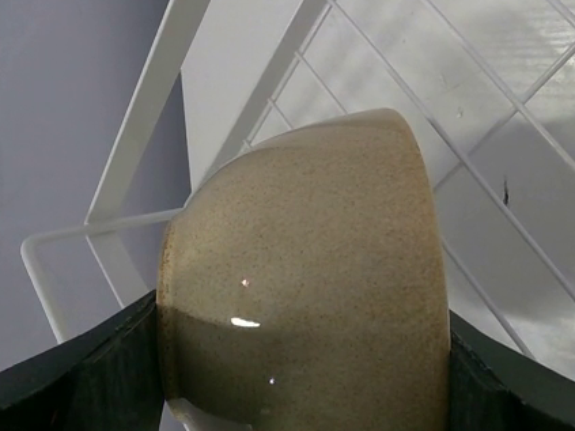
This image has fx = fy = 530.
I wonder if point x=226, y=182 is further away from the camera than point x=461, y=394. True or false?
=> true
For point x=177, y=4 and point x=456, y=341, how much farther from the camera is the first? Round it. Reply in plain English.
=> 7 cm behind.
I'd like to know which is nearer the camera: point x=555, y=159 or point x=59, y=215. Reply in plain English.
=> Point x=555, y=159.
distance camera point x=337, y=42
Round it. Reply in plain English.
=> The camera is 27 cm from point x=337, y=42.
How far is point x=226, y=182 from point x=461, y=394? Round it. Reply in plain English.
=> Around 7 cm.
how far is it point x=555, y=159 to point x=177, y=4
Round it. Reply in plain English.
=> Estimated: 15 cm.
